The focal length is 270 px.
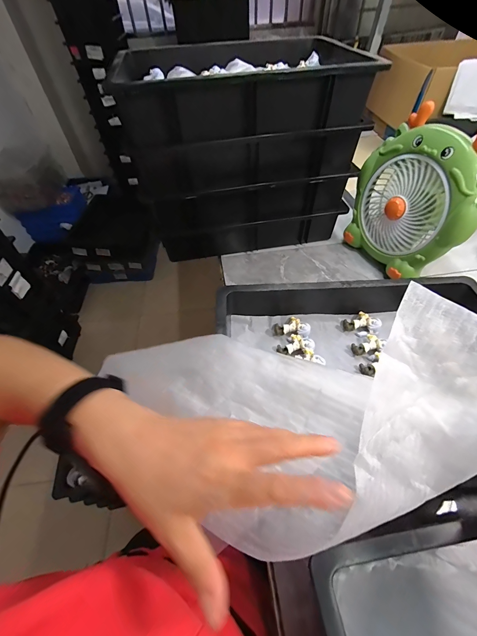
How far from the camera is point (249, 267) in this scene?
628 mm

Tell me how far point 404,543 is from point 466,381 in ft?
0.55

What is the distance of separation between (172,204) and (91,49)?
194.8cm

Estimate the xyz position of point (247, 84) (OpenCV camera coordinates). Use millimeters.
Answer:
(12, -320, 371)

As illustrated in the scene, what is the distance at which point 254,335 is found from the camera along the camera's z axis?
49.3 cm

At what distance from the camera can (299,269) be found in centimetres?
61.4

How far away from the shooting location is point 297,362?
0.33 metres

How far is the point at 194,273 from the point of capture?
1.70 metres

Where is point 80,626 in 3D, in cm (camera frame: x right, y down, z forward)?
(-9.5, 18.6, 16.3)

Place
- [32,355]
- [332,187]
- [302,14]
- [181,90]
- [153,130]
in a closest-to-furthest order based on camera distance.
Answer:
[32,355] < [181,90] < [153,130] < [332,187] < [302,14]

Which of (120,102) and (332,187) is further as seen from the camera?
(332,187)

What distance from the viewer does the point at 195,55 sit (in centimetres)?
55.8

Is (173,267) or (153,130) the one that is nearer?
(153,130)

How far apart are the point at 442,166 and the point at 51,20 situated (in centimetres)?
224.2

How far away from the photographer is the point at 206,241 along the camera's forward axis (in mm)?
607

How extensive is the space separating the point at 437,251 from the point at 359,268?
14.8cm

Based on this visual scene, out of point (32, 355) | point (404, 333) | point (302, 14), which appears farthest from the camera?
point (302, 14)

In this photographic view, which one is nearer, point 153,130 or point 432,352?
point 432,352

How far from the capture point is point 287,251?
0.65 meters

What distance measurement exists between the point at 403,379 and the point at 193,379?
0.751ft

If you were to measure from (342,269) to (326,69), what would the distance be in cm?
34.6

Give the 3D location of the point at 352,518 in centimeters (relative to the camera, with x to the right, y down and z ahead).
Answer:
(8.3, 14.5, 19.6)

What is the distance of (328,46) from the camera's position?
53.8 cm
